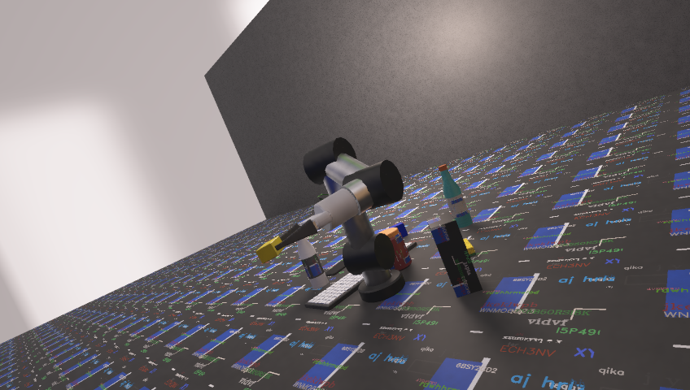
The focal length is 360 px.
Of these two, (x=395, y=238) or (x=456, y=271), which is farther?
(x=395, y=238)

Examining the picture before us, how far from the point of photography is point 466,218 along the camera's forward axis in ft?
4.213

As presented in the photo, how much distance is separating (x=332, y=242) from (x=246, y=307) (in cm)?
66.4

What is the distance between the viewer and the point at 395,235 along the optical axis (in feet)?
3.648

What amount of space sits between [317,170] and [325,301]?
1.303 feet

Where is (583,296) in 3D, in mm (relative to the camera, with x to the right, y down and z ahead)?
(415, 178, 631)

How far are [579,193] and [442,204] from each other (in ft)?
2.289

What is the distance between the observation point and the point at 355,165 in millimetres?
874

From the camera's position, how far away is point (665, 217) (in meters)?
0.785

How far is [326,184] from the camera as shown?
963mm

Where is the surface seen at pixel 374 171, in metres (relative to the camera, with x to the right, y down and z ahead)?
(0.066, -0.053, 0.804)

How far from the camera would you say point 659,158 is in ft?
3.859

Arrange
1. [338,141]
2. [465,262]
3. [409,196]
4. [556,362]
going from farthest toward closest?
[409,196], [338,141], [465,262], [556,362]

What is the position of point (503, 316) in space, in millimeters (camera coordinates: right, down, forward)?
(292, 225, 669)

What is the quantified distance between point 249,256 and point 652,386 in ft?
8.238

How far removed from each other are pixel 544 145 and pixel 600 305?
1.942 meters

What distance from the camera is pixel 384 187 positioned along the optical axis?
0.791m

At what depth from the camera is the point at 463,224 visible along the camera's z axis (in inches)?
50.68

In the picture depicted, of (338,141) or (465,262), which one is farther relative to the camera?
(338,141)

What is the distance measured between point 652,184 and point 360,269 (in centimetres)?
83.2

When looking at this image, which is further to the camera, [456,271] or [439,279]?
[439,279]

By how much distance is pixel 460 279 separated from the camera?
799 mm

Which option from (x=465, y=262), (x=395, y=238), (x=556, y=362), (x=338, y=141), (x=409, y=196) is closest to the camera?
(x=556, y=362)
